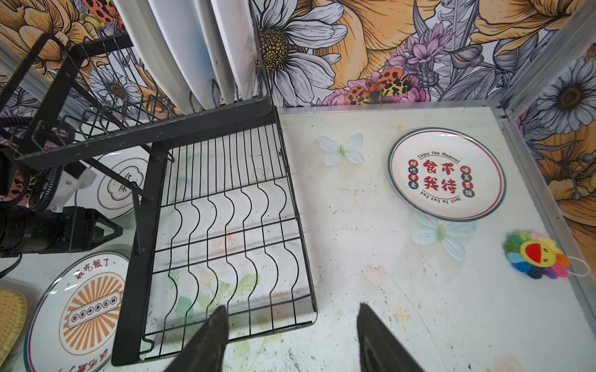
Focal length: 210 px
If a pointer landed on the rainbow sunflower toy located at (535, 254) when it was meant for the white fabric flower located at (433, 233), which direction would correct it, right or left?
Left
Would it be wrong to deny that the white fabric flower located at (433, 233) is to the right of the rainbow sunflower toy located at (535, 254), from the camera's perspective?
No
